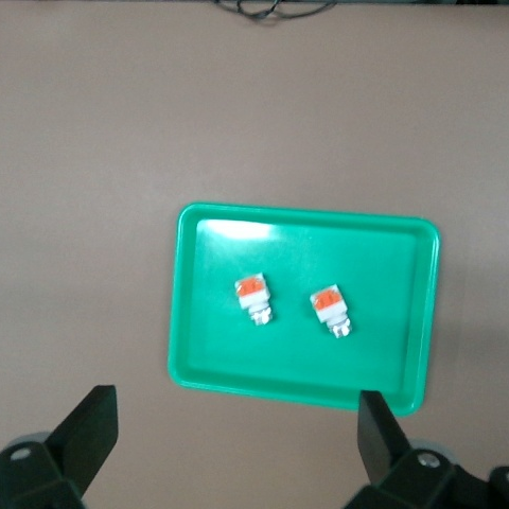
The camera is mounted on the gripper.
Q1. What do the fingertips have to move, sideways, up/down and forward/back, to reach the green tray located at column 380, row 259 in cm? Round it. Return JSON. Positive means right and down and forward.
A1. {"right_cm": 16, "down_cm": -3, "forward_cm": 38}

